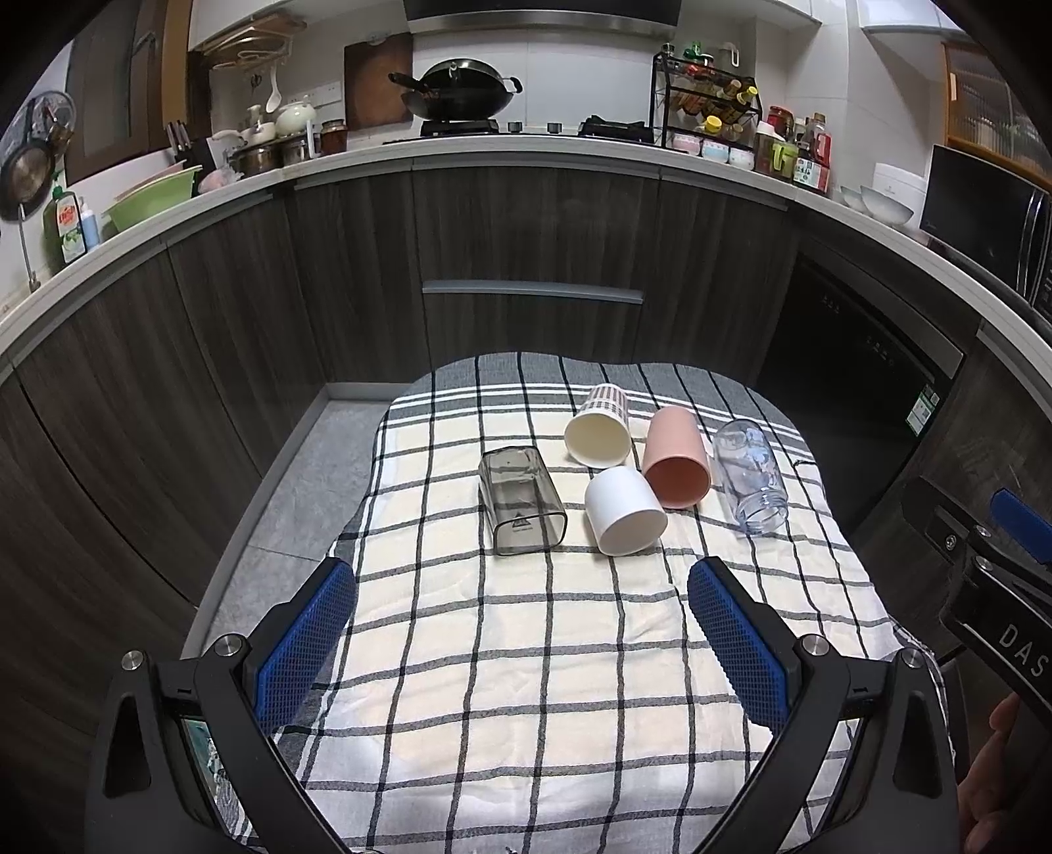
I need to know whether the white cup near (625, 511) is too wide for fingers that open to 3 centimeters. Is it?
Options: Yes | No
Yes
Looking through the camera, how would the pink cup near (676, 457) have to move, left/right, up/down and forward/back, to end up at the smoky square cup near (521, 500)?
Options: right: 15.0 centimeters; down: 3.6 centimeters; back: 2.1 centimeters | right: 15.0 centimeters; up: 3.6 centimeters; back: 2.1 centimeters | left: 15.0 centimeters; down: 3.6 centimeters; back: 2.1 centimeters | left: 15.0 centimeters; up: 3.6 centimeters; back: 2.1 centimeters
left: 15.0 centimeters; down: 3.6 centimeters; back: 2.1 centimeters
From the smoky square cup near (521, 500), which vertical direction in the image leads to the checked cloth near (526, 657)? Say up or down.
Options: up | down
down
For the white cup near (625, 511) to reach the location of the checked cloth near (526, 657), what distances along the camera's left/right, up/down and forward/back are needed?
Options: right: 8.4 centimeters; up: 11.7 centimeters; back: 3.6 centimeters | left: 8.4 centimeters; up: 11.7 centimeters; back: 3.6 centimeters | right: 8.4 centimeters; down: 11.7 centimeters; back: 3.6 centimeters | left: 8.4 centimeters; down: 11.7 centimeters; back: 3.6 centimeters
left: 8.4 centimeters; down: 11.7 centimeters; back: 3.6 centimeters
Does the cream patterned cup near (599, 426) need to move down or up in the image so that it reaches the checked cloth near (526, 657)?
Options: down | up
down
